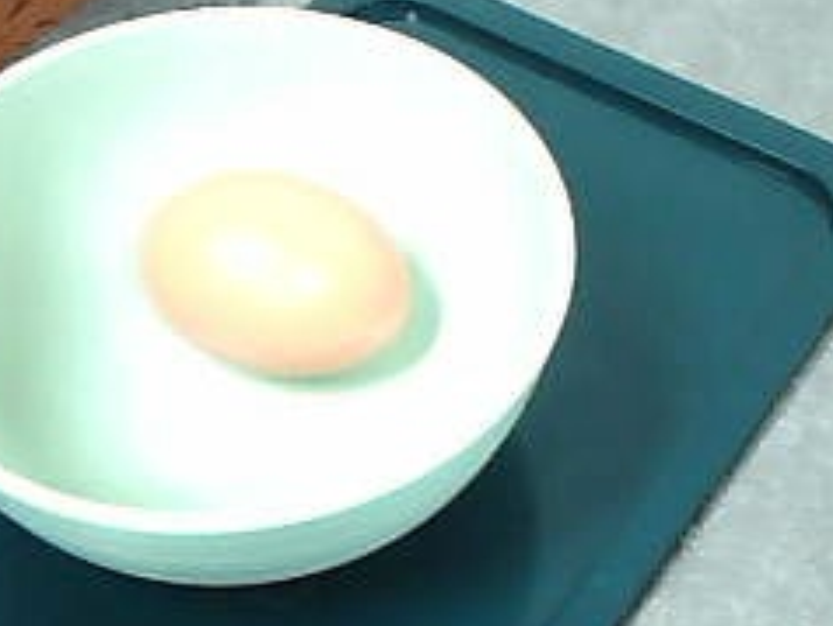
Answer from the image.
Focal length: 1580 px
When carrying the green bowl at pixel x=134, y=449 past obstacles, does the arm need less clearance than with the tan egg at pixel x=274, y=274?
Answer:
No
Which vertical line of a 3x3 composition grid lies closer to the green bowl at pixel x=134, y=449: left or right?
Answer:
Left
If the photo were rotated a quarter turn clockwise, would the tan egg at pixel x=274, y=274 end up nearer the top or bottom?
Answer:
Top
Placing ten identical items end to end, which would make the shorter row: ten of the tan egg at pixel x=274, y=274 or the green bowl at pixel x=134, y=449?
Answer:
The tan egg
Turn this picture through a full turn: is the tan egg at pixel x=274, y=274 then on the right or left of it?
Answer:
Left
